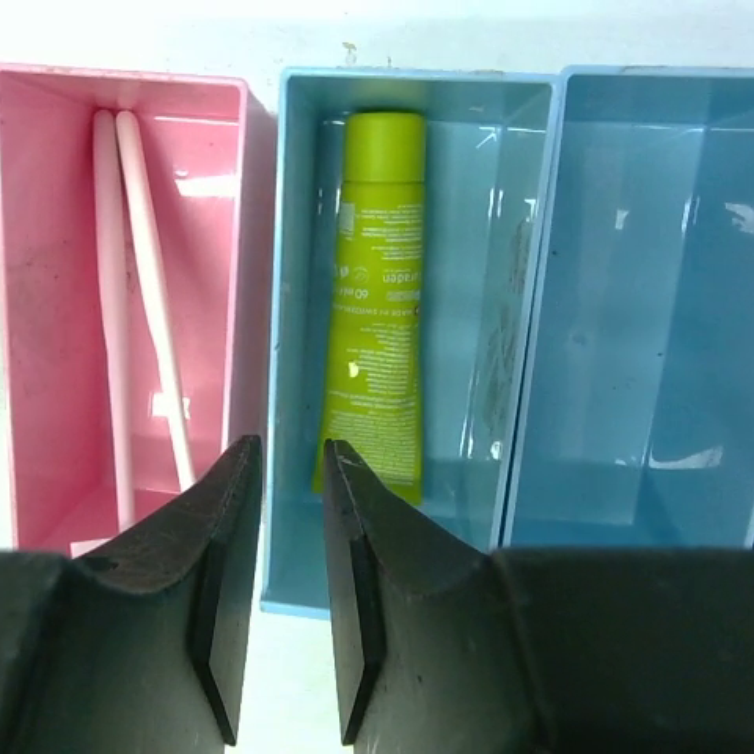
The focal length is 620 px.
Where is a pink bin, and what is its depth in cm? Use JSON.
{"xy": [208, 134], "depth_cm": 23.5}
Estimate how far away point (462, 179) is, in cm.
23.1
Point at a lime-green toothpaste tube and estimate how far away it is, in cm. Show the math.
Position in the image: (373, 362)
Opposite edges: (334, 305), (418, 308)
Apparent span = √((418 - 334)² + (308 - 305)²) = 84 px
True span ≈ 3.0 cm
Distance = focal length × true span / apparent span = 620 × 3.0 / 84 = 22.1 cm
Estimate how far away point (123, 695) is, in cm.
4.7
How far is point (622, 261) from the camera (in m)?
0.233
